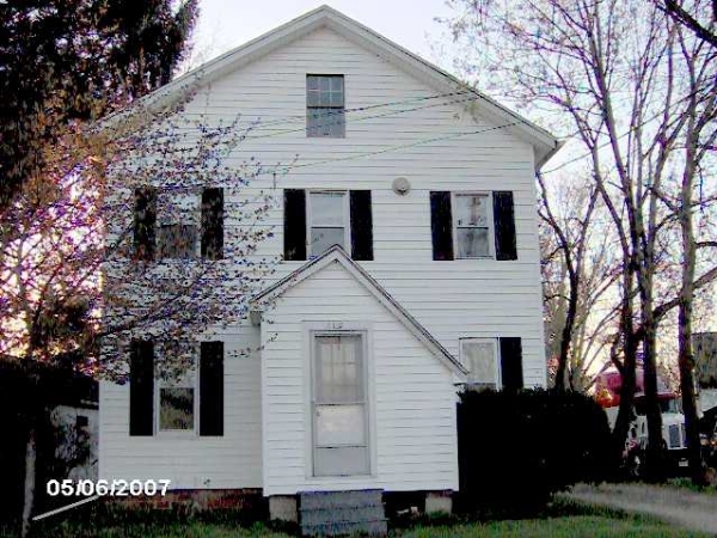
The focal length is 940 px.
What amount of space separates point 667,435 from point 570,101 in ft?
39.4

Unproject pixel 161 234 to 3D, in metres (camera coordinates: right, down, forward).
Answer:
(-2.84, -0.49, 13.58)

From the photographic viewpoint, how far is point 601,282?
37031 mm

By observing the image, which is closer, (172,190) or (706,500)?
(172,190)

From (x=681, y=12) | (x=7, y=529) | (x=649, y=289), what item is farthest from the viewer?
(x=649, y=289)

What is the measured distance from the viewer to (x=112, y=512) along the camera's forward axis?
15.3 metres

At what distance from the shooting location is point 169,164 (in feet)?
43.6

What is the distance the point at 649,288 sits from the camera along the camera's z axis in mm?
21047

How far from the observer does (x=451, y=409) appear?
14883 millimetres

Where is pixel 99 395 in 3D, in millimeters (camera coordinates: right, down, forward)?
(-4485, 2186, 16266)

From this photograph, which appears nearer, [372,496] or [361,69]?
[372,496]

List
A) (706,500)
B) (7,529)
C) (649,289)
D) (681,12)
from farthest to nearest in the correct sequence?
(649,289) > (706,500) > (7,529) > (681,12)

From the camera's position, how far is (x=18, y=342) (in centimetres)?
1147

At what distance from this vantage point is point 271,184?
56.7 ft

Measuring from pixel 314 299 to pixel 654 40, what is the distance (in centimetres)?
1065

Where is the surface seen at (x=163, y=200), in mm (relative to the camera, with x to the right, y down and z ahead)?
(-2779, -977, 13344)

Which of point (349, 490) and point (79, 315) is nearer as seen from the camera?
point (79, 315)

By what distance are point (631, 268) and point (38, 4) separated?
15001mm

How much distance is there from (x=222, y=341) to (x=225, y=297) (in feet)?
9.36

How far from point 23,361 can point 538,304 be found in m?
9.51

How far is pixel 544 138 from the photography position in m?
17.8

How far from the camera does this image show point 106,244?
12.4m

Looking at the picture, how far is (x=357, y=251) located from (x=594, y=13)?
734 centimetres
